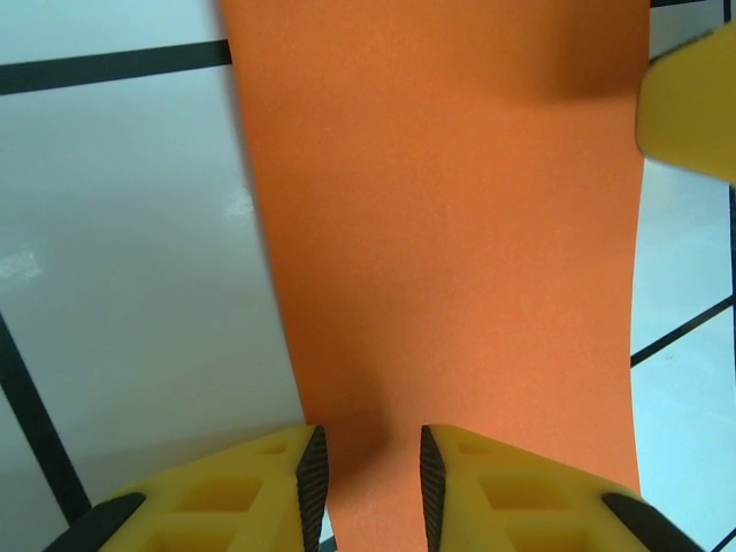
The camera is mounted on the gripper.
[request] What's the distance from my viewpoint to the flat paper near (449, 230)? Use centimetres. Return JSON.
[reply] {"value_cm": 10.2}
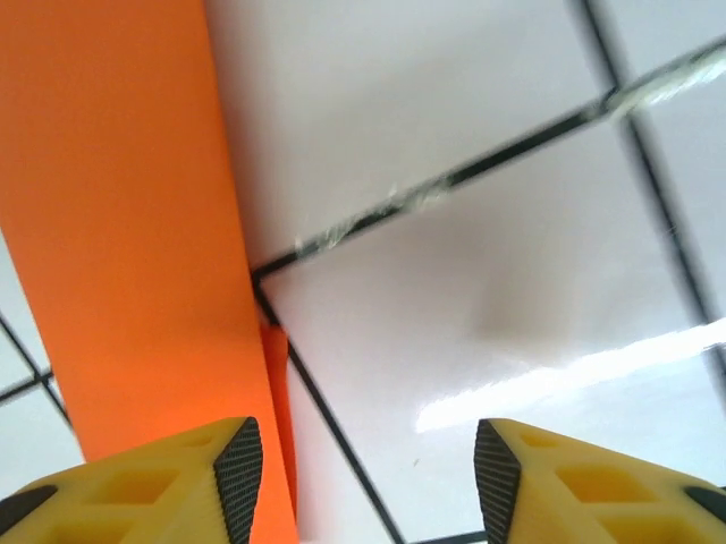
[request] What's the distance from my viewpoint to the point at (695, 48)? Use centimetres. Return JSON.
[reply] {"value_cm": 8.7}
